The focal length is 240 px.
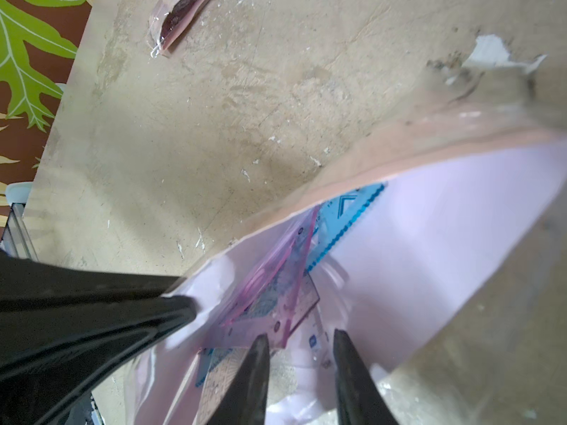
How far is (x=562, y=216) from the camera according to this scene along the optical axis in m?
0.09

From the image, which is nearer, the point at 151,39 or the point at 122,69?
the point at 151,39

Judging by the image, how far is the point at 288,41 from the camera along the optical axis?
178 millimetres

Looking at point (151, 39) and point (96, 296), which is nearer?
point (96, 296)

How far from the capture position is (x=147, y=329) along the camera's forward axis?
0.283ft

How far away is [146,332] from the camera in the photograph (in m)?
0.09

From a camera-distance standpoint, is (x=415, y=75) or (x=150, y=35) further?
(x=150, y=35)

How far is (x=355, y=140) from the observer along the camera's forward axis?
0.14 m

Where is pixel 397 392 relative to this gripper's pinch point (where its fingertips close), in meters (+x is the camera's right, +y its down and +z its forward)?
(0.050, 0.033, 0.020)

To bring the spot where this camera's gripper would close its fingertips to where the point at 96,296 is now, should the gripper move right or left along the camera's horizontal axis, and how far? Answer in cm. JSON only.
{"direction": "left", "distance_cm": 6.7}

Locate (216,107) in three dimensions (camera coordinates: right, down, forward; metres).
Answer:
(-0.058, -0.086, 0.213)

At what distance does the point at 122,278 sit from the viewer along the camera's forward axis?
86 mm

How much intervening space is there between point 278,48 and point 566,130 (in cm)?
17.4

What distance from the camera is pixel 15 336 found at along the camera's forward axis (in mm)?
66

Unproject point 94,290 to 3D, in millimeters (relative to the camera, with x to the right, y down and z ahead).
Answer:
(-60, 23, 81)

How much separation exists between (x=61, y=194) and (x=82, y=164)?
6.7cm

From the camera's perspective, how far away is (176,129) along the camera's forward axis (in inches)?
9.50

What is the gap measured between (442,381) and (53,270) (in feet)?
0.52

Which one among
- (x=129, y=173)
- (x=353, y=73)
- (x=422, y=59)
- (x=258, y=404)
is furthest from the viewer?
(x=129, y=173)

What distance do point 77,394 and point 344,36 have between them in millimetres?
211

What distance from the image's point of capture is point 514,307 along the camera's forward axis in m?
0.10

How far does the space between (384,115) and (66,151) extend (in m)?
0.47

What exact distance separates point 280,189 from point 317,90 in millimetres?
67

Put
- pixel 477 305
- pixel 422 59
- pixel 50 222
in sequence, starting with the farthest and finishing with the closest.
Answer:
pixel 50 222
pixel 422 59
pixel 477 305

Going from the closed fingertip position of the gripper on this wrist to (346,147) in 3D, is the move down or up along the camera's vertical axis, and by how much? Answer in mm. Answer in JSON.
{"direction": "up", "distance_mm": 87}

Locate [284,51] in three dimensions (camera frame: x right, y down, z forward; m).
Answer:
(0.002, -0.113, 0.179)

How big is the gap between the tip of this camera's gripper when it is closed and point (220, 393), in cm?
6.8
